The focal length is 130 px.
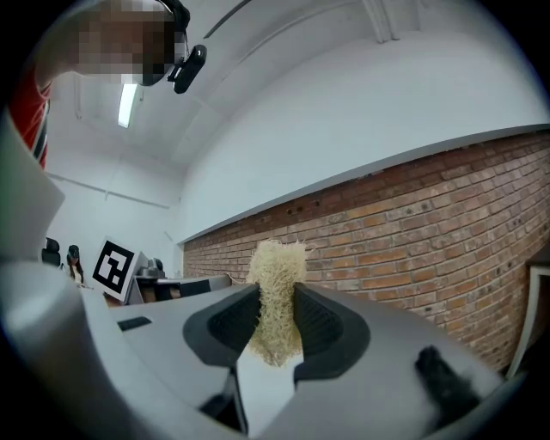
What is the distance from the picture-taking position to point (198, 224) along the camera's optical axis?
1.44m

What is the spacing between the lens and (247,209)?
914 millimetres

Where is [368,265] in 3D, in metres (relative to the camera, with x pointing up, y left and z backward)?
(-0.220, -0.437, -0.526)

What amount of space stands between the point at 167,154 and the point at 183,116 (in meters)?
1.03

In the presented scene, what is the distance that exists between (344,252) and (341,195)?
309 mm

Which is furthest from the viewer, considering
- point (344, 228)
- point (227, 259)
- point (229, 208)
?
point (227, 259)

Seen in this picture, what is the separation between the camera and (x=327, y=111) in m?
0.67

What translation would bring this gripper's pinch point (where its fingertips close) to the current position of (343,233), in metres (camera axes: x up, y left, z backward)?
(-0.017, -0.356, -0.527)

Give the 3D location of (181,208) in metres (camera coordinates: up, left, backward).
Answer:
(0.217, 1.786, -2.133)

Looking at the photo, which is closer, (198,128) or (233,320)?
(233,320)

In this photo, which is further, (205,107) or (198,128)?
(198,128)

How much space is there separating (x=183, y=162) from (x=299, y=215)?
118.39 inches

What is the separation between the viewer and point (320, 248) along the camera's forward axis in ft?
2.27

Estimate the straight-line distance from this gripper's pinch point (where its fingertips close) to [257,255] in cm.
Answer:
2.4

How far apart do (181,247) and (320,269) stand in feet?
8.26

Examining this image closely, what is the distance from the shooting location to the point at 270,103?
1.09 meters

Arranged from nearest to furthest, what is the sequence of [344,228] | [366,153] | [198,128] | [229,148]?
1. [366,153]
2. [344,228]
3. [229,148]
4. [198,128]

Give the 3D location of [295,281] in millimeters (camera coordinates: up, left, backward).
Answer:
(-53, -16, -104)

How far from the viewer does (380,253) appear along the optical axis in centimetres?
50.7

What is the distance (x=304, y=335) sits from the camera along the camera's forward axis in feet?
0.27

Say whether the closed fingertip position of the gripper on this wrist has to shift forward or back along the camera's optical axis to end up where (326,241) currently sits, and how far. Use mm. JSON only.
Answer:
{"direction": "forward", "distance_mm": 575}

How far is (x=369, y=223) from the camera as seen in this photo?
565 mm

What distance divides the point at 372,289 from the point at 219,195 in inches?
54.60

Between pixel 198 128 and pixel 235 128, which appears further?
pixel 198 128

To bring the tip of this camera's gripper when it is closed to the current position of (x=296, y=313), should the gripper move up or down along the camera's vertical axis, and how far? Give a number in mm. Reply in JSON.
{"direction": "down", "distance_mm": 27}

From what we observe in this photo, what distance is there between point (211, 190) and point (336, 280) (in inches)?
57.81

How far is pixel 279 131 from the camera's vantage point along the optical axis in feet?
2.92
